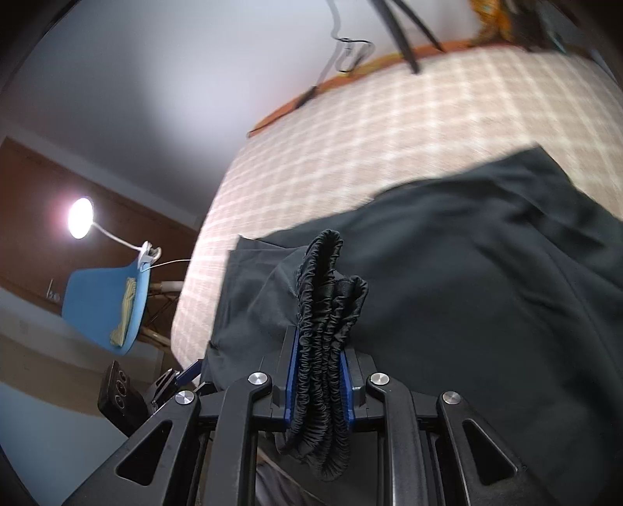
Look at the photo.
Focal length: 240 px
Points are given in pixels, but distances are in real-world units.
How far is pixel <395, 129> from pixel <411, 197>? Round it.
Pixel <411, 197> lies at a distance from pixel <395, 129> of about 0.11 metres.

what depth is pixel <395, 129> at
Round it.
The camera is separated from pixel <395, 129> by 0.22 metres.

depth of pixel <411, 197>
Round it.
Pixel <411, 197> appears at a camera distance of 0.17 metres.

